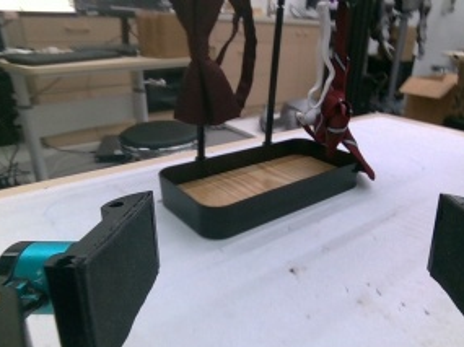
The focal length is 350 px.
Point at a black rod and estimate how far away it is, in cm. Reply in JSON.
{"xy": [272, 85], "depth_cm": 38.7}
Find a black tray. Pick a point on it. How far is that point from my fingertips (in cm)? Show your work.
Where the fingertips would meet: at (289, 218), depth: about 11.4 cm
Black tray: at (217, 222), depth: about 27.6 cm
Ahead = object depth - fingertip depth = 27.6 - 11.4 = 16.2 cm
Right of the fingertips: about -4.2 cm
Down from the fingertips: about 1.3 cm
Total distance = sqrt(ahead^2 + right^2 + down^2) = sqrt(16.2^2 + (-4.2)^2 + 1.3^2) = 16.8 cm
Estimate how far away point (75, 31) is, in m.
2.127
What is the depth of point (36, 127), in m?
1.596
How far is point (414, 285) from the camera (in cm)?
24.1
